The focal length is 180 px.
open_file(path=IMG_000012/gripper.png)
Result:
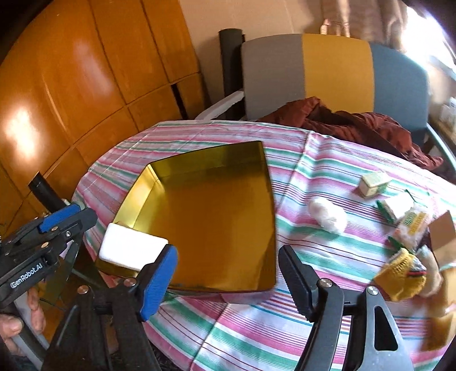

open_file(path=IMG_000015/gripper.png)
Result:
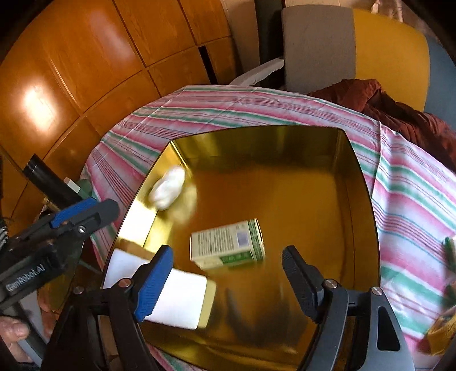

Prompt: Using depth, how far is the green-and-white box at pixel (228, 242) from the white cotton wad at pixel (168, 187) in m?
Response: 0.117 m

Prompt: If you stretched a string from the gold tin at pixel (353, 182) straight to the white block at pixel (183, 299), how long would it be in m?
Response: 0.220 m

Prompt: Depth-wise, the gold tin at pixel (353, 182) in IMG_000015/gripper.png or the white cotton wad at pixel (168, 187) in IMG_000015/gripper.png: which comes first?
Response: the gold tin

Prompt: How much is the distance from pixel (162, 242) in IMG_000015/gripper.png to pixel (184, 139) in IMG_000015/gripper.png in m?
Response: 0.168 m

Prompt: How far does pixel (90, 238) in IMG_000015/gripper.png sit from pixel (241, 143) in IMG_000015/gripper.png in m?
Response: 0.353 m

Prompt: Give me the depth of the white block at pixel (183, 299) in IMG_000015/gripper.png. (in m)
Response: 0.145 m

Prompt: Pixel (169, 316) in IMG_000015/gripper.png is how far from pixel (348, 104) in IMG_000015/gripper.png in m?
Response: 0.561 m

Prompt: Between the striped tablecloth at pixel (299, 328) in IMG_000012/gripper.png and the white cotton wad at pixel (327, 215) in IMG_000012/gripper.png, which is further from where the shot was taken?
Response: the white cotton wad

